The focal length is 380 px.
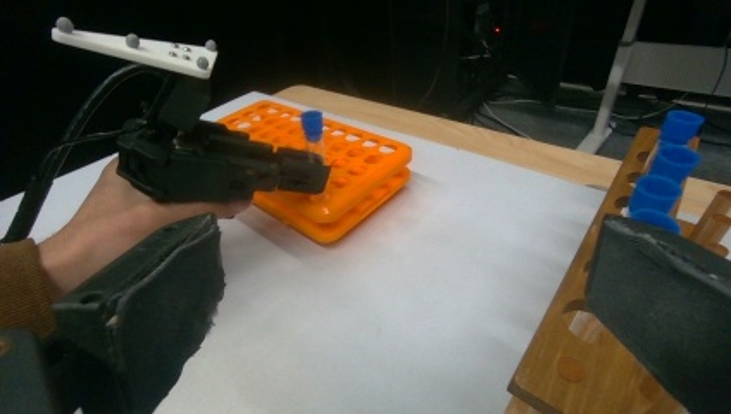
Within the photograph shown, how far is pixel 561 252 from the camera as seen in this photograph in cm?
29.9

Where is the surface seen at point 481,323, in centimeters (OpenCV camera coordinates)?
(8.1, 8.1, 25.7)

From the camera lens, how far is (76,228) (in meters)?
0.229

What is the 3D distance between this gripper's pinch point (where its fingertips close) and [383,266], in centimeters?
20.0

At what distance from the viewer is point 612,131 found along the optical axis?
5.248ft

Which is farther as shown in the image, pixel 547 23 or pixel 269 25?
pixel 547 23

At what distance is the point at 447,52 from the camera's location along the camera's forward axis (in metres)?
1.496

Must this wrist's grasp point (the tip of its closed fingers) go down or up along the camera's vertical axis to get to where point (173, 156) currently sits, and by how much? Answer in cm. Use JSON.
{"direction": "up", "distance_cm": 3.7}

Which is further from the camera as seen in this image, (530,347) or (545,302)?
(545,302)

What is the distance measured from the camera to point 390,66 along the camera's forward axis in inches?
62.22

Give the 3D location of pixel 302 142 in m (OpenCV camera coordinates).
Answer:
(-0.065, -0.066, 0.390)

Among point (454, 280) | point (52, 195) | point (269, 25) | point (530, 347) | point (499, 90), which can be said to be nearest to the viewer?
point (530, 347)

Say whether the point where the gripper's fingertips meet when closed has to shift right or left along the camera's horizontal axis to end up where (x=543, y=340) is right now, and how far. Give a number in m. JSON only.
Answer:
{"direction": "right", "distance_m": 0.065}

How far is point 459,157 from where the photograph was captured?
0.423 meters

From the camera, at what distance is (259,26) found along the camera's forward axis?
137.2 cm

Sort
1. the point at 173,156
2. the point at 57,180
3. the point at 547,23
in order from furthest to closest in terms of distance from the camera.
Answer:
1. the point at 547,23
2. the point at 57,180
3. the point at 173,156

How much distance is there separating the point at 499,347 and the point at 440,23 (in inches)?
56.08

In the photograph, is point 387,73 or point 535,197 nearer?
point 535,197

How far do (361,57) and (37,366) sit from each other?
167.4 centimetres

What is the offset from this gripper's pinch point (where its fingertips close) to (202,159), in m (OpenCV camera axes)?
(-0.109, -0.035, 0.119)

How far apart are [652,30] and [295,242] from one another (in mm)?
1803

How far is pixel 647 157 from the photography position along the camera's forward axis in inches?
9.67

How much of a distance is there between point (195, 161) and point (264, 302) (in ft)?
0.401

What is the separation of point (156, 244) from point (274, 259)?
259mm

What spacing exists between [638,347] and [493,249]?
0.807 feet

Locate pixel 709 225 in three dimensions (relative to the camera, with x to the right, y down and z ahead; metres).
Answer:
(0.201, 0.011, 0.217)

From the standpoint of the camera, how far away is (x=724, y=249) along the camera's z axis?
0.194 meters
